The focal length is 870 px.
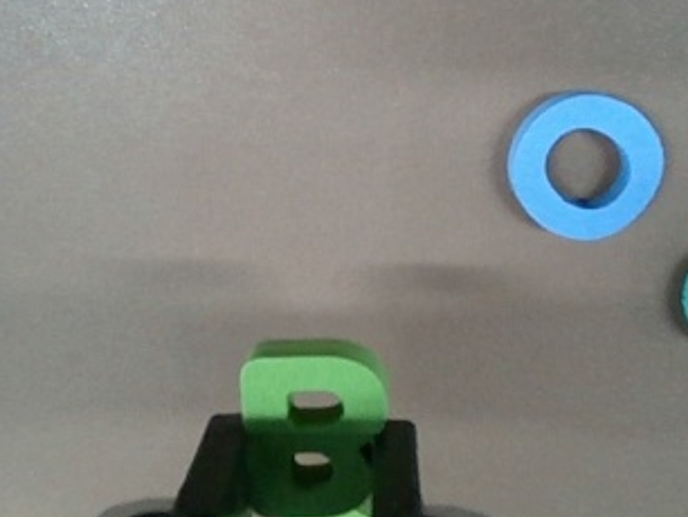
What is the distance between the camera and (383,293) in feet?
0.69

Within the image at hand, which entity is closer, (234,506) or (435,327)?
(234,506)

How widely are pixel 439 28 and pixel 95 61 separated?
78mm

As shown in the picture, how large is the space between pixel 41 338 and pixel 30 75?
0.06 m

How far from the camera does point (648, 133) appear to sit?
18.5 cm

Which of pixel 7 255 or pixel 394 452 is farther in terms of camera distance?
pixel 7 255

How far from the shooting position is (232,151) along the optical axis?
7.89 inches

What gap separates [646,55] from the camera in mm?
188

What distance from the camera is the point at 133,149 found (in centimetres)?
20.2

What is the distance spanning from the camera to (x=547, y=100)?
0.630ft

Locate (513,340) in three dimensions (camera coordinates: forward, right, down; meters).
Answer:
(0.211, 0.041, 0.019)

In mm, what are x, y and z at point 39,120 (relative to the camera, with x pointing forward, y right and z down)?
(201, -70, -32)

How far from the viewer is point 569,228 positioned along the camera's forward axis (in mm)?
193

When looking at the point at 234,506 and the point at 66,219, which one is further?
the point at 66,219

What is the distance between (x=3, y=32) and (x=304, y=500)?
123 millimetres

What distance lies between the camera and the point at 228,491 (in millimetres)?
140

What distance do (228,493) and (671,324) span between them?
4.66 inches

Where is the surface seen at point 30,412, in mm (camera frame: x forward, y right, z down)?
(224, -78, 38)

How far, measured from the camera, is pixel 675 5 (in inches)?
7.25

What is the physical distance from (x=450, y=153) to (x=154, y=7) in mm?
74

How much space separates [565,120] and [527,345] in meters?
0.06
